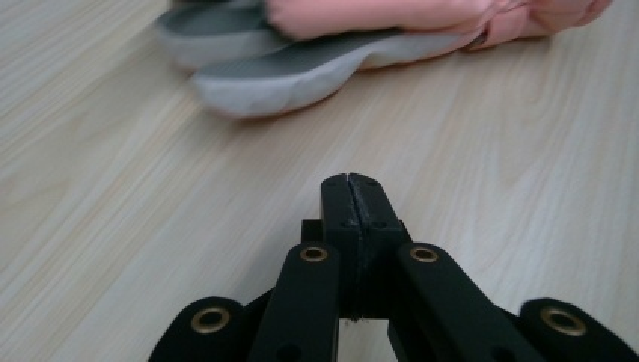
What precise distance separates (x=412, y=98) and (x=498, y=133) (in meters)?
0.045

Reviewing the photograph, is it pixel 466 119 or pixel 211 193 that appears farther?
pixel 466 119

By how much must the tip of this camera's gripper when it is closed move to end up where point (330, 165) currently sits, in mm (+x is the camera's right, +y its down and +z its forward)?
(-5, -15, 36)

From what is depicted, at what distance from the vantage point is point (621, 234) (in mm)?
139

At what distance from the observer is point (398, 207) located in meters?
0.141

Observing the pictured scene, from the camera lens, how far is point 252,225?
0.136 m

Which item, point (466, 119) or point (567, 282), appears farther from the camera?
point (466, 119)

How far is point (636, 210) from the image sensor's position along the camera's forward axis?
0.472 ft

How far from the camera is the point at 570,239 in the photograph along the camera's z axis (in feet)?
0.450

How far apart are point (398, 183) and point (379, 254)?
0.073 m

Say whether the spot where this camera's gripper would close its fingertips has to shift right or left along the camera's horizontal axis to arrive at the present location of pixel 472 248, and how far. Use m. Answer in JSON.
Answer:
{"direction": "right", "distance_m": 0.053}

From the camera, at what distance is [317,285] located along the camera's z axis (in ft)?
0.203

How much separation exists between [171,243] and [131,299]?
0.078ft

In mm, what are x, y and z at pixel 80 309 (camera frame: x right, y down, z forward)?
(-88, 47, 119)

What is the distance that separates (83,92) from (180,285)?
4.49 inches

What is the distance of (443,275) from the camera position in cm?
6.5

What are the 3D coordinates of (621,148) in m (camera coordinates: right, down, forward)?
(0.147, -0.016, 0.158)

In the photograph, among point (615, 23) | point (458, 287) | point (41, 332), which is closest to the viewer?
point (458, 287)

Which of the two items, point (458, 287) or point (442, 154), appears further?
point (442, 154)

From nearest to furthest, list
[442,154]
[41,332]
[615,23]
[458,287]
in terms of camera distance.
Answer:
1. [458,287]
2. [41,332]
3. [442,154]
4. [615,23]

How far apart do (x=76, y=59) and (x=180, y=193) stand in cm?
10.5

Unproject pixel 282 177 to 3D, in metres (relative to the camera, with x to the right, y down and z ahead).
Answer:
(-0.017, -0.002, 0.146)

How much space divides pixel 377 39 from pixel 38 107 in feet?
0.548

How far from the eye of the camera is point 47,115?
0.157 meters

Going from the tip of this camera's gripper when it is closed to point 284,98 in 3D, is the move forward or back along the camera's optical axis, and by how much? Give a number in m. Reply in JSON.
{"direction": "forward", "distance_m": 0.027}

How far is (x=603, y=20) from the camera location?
0.658 ft

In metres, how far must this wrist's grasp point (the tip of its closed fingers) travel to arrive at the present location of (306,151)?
0.047
